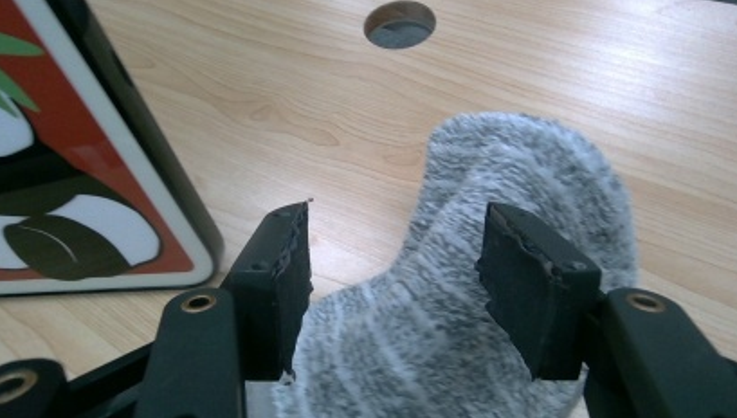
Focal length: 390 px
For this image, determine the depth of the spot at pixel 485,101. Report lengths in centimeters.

22.7 cm

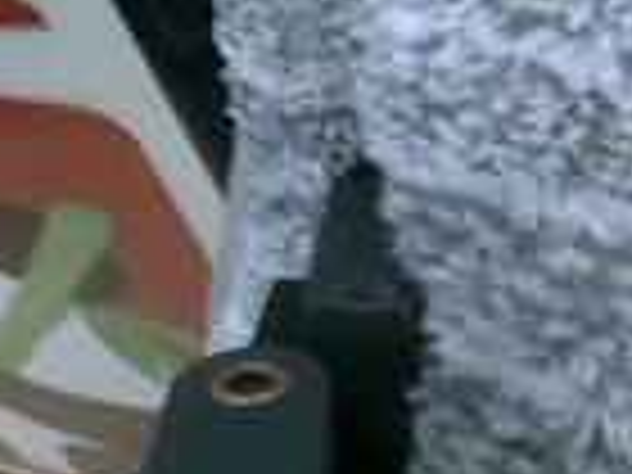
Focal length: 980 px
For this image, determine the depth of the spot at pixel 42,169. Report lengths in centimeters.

14.1 cm

